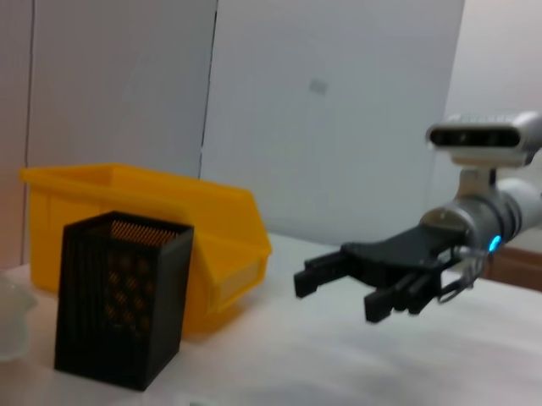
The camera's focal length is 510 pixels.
Depth of the surface at column 517, row 23 from the viewer? Use a full sentence.
The surface at column 517, row 23 lies at roughly 238.4 centimetres from the camera.

Compare the depth of the surface at column 126, row 102 and the surface at column 469, row 83. Which is farther? Use a full sentence.
Checking the surface at column 126, row 102 against the surface at column 469, row 83, the farther from the camera turns out to be the surface at column 469, row 83.

If I'm looking through this camera, how far away is the surface at column 257, row 41? Use a full sentence.
From the viewpoint of this photo, the surface at column 257, row 41 is 89.0 centimetres away.

Is the camera closer to the surface at column 113, row 330 than to the surface at column 420, row 19?
Yep.

depth from camera for the surface at column 331, row 344
Use a full sentence.
Seen from the camera, the surface at column 331, row 344 lies at a depth of 49.4 centimetres.

I'm wondering how far the surface at column 126, row 102 is from the surface at column 113, row 330. Use a full sentence.
Going straight from the surface at column 113, row 330 to the surface at column 126, row 102 covers 42.0 centimetres.

